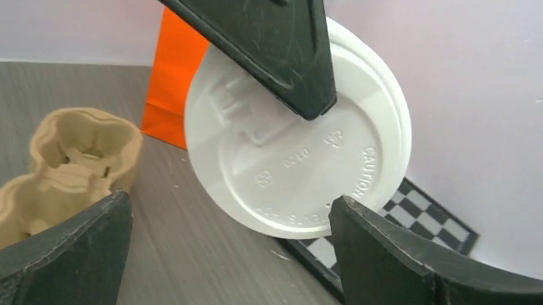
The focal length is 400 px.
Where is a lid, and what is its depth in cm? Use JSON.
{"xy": [276, 162], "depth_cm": 14.9}
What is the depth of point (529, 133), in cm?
57.6
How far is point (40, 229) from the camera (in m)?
0.372
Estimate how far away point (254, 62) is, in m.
0.126
